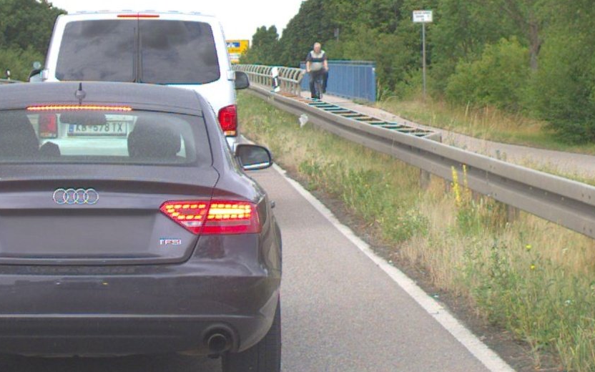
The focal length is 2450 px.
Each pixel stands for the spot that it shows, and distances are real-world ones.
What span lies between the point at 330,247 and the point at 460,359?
24.0 feet

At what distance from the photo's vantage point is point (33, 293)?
1003 cm

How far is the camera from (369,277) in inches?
679

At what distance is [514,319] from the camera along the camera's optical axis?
44.4 feet

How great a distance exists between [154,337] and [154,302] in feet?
0.54

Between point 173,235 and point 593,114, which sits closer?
point 173,235

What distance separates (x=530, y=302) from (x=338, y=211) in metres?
12.0

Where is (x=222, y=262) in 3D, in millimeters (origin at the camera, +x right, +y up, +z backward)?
(-314, -314, -10225)

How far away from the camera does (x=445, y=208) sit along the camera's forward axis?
21.0 meters

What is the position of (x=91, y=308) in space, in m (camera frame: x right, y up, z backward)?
(-0.84, -0.50, -10.07)

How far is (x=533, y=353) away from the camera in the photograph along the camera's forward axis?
498 inches

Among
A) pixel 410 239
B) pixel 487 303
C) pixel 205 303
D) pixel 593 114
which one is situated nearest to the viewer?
pixel 205 303

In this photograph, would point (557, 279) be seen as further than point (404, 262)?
No

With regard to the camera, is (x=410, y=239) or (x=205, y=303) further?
(x=410, y=239)

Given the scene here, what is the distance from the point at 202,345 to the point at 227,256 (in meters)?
0.38

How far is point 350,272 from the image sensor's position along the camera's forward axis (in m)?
17.7

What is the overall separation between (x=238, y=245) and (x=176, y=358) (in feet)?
1.79

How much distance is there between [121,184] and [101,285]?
44 cm

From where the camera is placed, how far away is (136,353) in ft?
33.6

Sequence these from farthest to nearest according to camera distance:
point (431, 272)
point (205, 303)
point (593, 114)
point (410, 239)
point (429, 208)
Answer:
point (593, 114)
point (429, 208)
point (410, 239)
point (431, 272)
point (205, 303)

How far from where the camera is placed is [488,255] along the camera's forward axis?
15450mm

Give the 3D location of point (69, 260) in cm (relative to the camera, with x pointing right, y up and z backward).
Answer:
(-95, -31, -1014)

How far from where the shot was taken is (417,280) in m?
17.0
